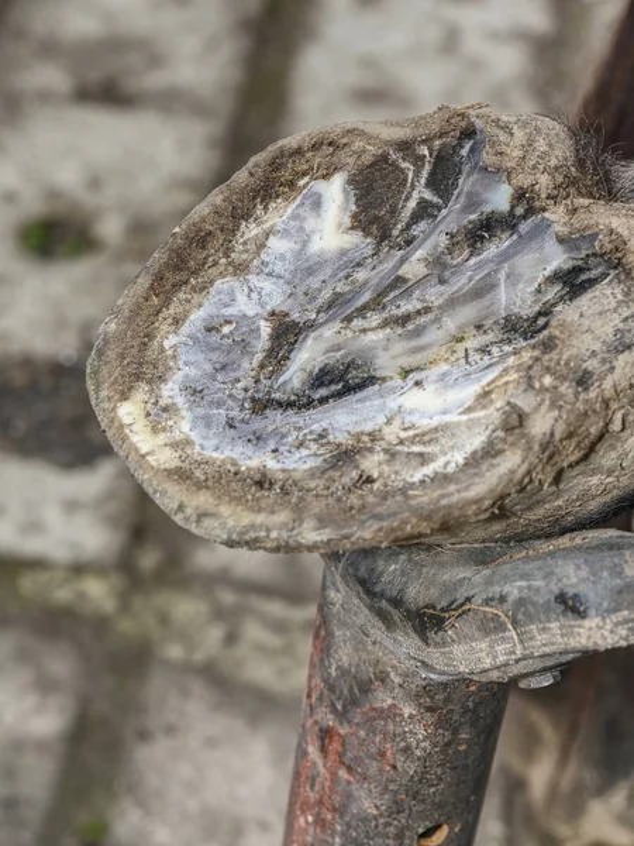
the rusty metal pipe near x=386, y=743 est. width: 72 millimeters
